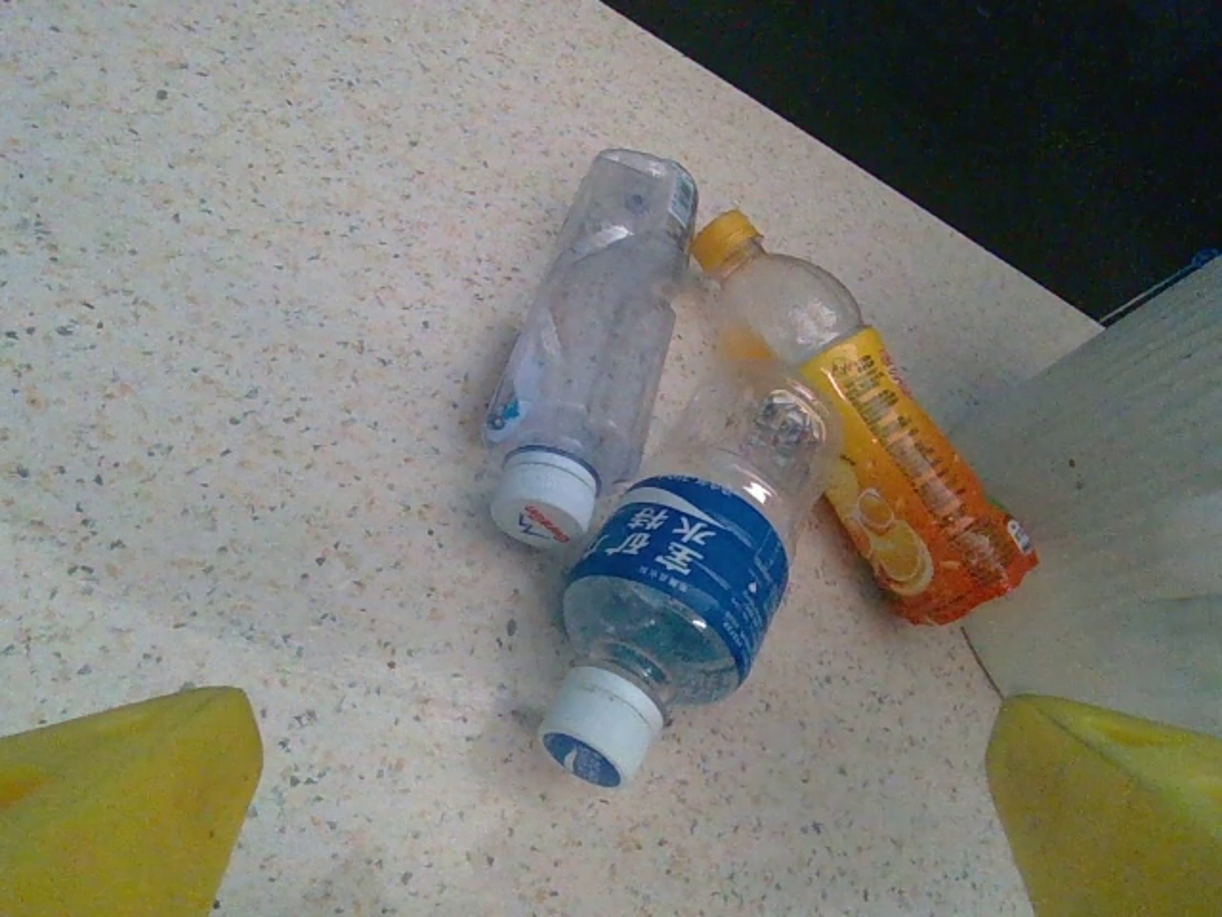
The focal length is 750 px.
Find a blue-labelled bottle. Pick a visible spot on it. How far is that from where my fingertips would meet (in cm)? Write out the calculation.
Where the fingertips would meet: at (621, 730), depth ~ 9.3 cm
Blue-labelled bottle: at (676, 587), depth ~ 21.2 cm
Forward = object depth - fingertip depth = 21.2 - 9.3 = 11.9 cm
Right of the fingertips ~ 1.7 cm
Down from the fingertips ~ 0.3 cm
Straight-line distance = sqrt(forward**2 + right**2 + down**2) = sqrt(11.9**2 + 1.7**2 + 0.3**2) = 12.0 cm
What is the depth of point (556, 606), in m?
0.259
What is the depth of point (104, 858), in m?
0.068
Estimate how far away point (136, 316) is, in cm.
23.1
